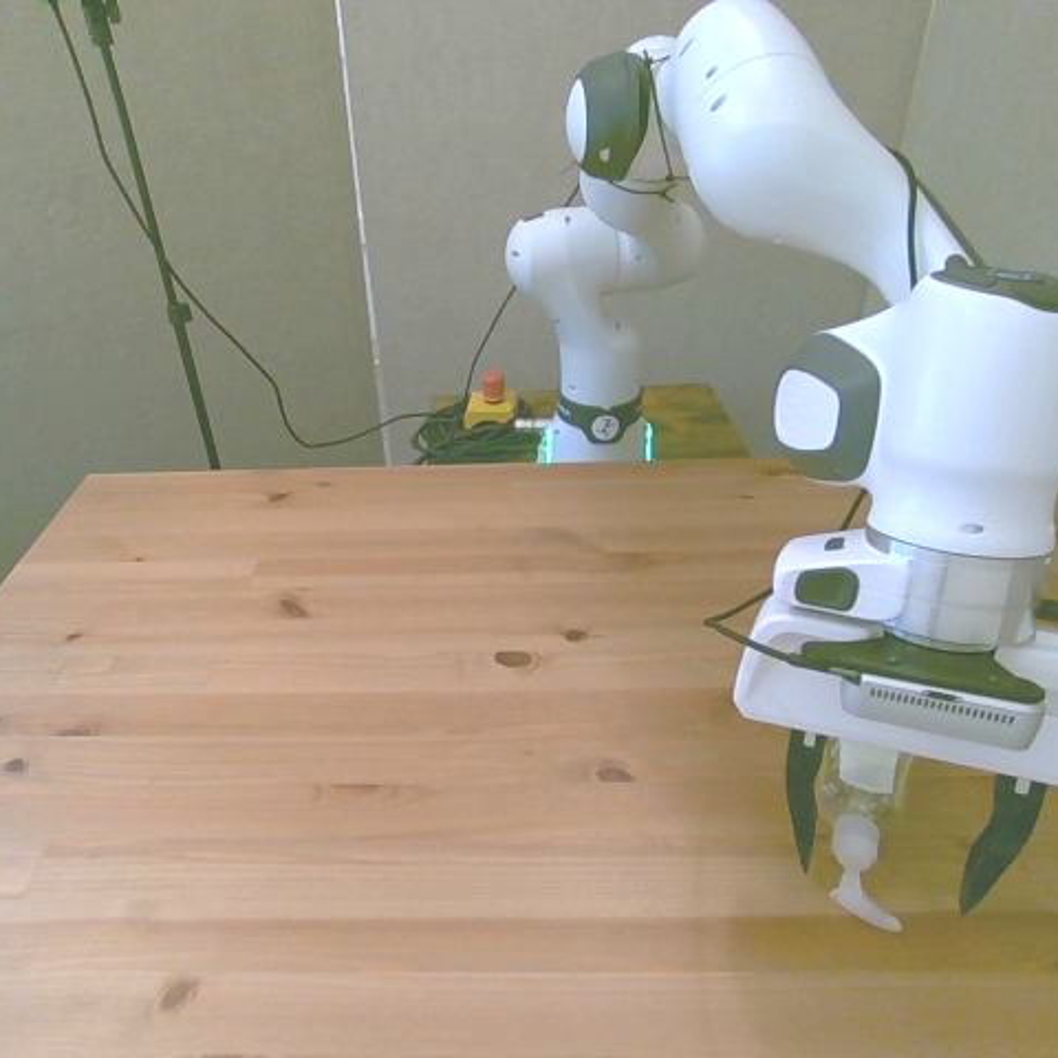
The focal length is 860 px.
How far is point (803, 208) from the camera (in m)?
0.59
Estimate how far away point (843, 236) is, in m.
0.60
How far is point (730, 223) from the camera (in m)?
0.63
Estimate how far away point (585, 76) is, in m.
0.73
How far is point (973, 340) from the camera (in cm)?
39.5
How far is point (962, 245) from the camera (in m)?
0.56
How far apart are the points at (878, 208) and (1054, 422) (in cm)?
25.1
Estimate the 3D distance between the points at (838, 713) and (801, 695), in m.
0.02
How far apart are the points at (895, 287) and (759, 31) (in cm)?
20.3
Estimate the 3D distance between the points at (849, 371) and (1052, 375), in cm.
9.5
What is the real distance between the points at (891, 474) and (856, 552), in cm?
4.5
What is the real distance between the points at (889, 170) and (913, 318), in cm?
20.8
